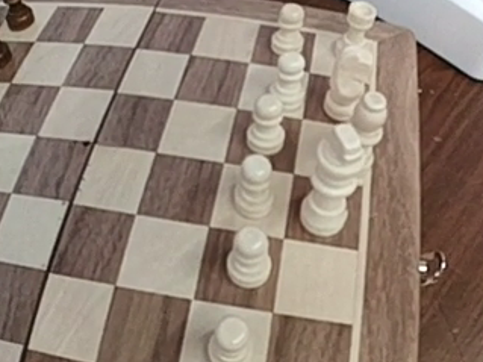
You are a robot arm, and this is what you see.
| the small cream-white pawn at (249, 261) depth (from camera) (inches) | 7 |
